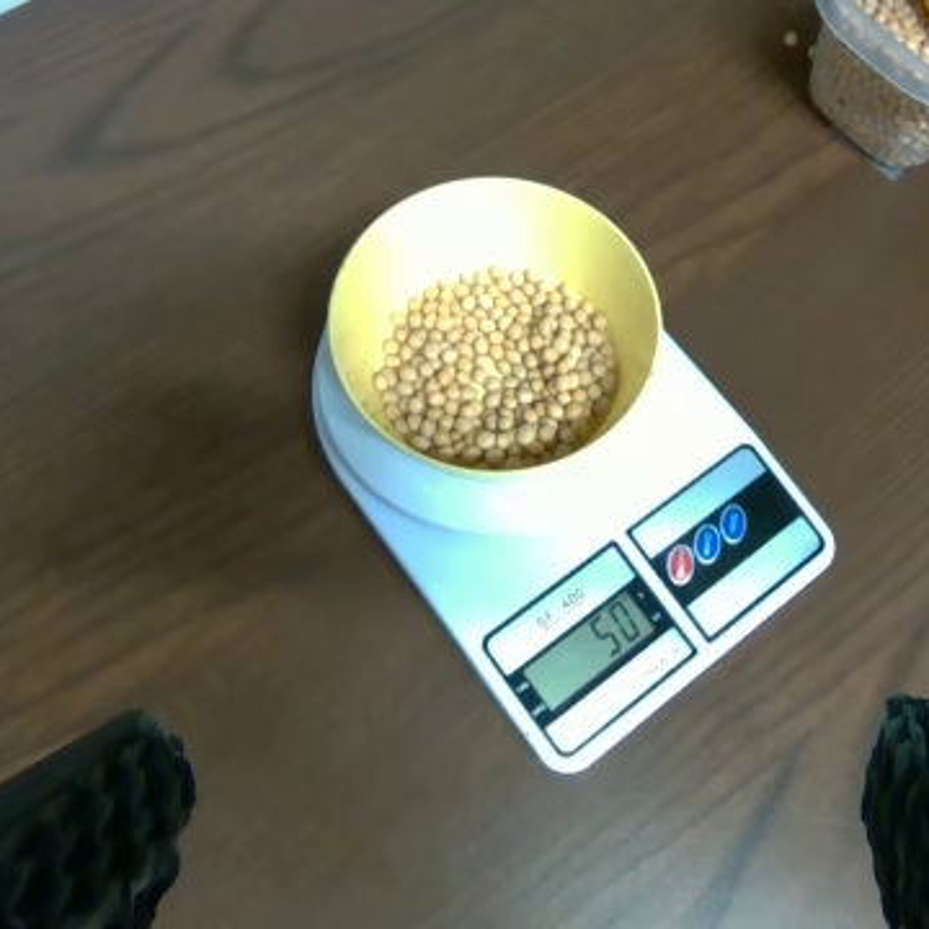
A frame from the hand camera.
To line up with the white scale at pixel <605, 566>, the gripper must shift right.
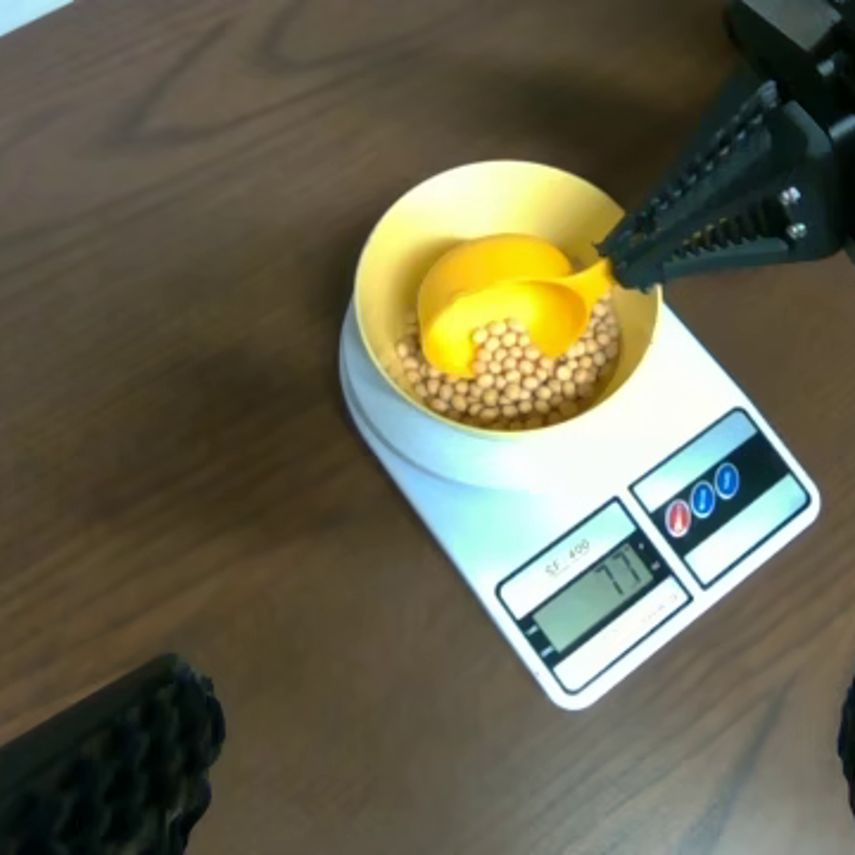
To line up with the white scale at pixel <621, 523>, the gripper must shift right.
